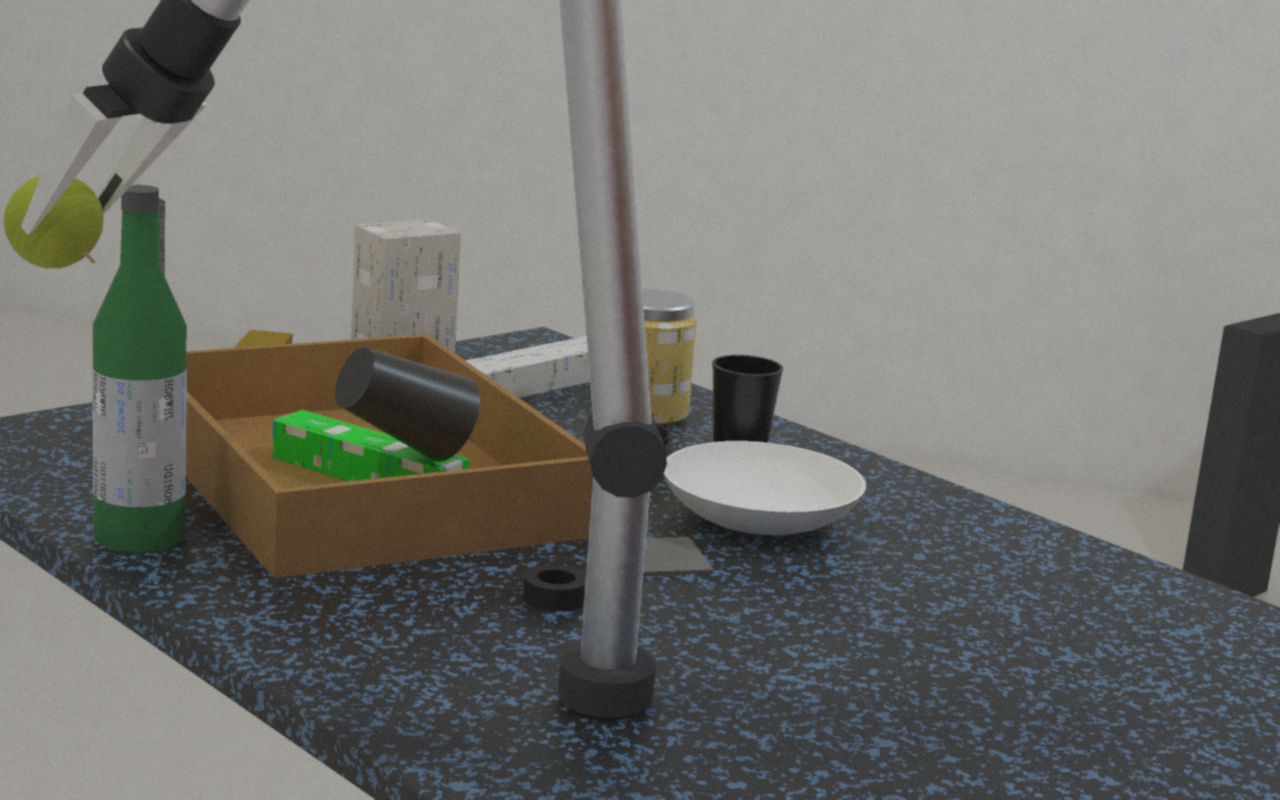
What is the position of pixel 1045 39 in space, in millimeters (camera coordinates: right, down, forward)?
(909, -808, 4507)

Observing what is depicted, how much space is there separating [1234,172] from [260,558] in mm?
3293

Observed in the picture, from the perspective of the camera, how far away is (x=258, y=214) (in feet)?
17.058

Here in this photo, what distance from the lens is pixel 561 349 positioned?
222.2 cm

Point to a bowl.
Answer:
(763, 486)

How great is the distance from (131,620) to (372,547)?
207 millimetres

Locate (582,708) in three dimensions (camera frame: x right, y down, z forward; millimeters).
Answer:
(-41, 222, 1450)

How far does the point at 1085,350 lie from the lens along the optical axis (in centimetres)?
466.9

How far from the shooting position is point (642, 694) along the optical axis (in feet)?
4.774

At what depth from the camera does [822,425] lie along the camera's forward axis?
4.906 m

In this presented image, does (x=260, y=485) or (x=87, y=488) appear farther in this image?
(x=87, y=488)

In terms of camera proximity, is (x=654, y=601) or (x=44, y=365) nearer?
(x=654, y=601)

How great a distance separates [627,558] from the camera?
56.21 inches

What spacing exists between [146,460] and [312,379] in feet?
1.310

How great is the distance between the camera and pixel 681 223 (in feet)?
15.984

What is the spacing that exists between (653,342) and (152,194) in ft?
2.021

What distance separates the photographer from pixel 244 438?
196.3 cm

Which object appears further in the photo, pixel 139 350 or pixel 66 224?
pixel 139 350

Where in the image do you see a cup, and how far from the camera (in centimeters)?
[409, 401], 176.3 centimeters
